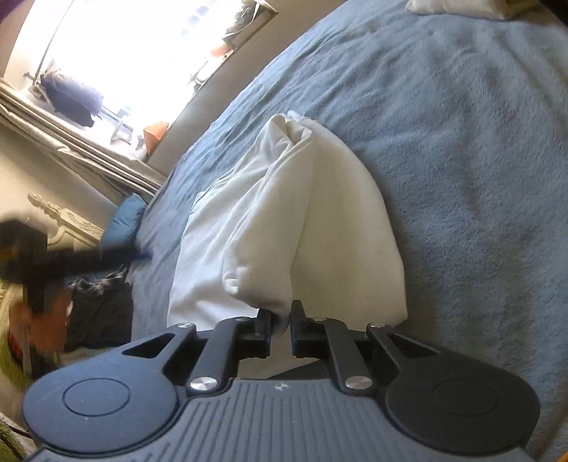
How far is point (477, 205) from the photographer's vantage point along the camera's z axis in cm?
12.8

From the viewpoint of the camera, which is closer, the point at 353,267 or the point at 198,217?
the point at 353,267

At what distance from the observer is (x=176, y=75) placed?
191.8 centimetres

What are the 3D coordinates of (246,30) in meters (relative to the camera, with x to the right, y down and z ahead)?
(-0.231, -1.372, 1.288)

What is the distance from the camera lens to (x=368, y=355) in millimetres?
81

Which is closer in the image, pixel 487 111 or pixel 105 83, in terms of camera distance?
pixel 487 111

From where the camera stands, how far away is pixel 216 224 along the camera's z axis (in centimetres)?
27.2

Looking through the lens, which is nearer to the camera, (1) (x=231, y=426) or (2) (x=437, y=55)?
(1) (x=231, y=426)

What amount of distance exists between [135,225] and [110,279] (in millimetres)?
408

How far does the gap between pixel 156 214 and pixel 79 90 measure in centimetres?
171.3

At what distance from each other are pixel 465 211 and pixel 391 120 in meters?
0.129

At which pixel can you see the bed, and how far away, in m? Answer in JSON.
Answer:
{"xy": [461, 141], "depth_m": 0.151}

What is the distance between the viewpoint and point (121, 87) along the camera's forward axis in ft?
6.181

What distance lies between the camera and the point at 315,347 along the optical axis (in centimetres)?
9.0

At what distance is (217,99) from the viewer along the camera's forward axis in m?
1.539

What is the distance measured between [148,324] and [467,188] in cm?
52.6

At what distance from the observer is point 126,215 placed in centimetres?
117.1

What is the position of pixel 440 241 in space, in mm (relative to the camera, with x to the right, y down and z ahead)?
(95, -2, 139)
